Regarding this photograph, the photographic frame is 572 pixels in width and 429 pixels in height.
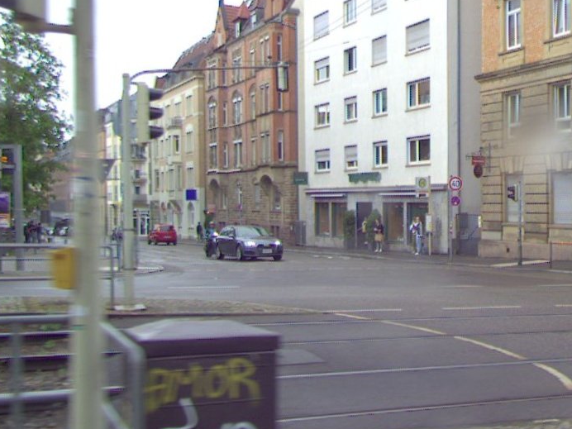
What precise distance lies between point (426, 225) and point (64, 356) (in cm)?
3128

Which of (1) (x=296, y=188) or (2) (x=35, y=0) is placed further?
(1) (x=296, y=188)

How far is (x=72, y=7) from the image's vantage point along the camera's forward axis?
160 inches

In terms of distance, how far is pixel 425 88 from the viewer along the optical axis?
43787 millimetres

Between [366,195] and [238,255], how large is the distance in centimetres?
1434

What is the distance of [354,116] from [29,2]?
145ft

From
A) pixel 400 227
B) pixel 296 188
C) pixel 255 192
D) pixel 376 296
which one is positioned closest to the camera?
pixel 376 296

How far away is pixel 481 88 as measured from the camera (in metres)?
35.5

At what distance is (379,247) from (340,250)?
336 centimetres

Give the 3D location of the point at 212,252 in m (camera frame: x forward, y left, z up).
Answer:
(39.09, 3.37, -1.72)

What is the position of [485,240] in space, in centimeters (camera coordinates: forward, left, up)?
(3525, -889, -109)

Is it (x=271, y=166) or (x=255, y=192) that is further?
(x=255, y=192)

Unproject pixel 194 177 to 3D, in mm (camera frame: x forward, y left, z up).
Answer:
(80963, 8678, 3477)

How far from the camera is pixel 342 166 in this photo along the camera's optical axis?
161 feet

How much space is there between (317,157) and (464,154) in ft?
52.2

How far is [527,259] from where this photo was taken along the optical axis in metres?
29.8

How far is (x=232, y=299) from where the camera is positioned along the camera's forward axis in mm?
13166

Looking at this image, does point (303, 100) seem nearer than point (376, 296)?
No

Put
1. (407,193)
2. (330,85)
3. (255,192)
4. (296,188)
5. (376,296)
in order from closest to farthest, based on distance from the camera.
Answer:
(376,296)
(407,193)
(330,85)
(296,188)
(255,192)

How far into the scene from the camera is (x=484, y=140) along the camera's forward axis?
115ft

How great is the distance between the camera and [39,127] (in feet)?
132

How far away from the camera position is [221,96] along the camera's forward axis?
230 feet

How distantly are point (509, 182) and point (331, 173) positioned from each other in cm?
2124
